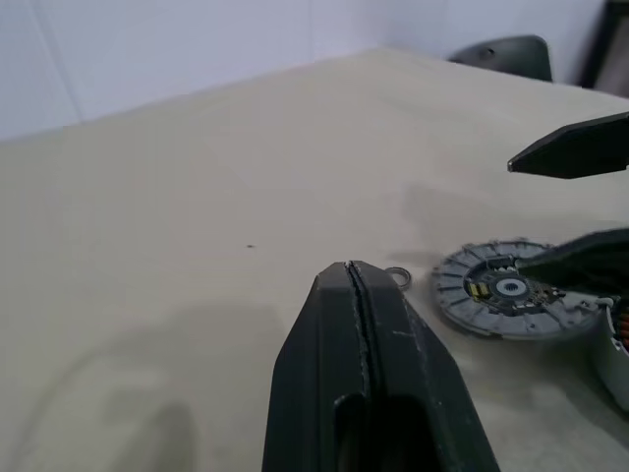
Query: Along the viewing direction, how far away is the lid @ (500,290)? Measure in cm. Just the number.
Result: 21.7
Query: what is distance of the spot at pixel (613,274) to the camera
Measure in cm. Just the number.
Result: 14.3
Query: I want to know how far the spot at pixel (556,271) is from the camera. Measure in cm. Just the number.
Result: 15.3
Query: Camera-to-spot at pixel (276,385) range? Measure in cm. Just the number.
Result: 6.2
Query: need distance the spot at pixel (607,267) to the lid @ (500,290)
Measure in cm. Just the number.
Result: 7.8
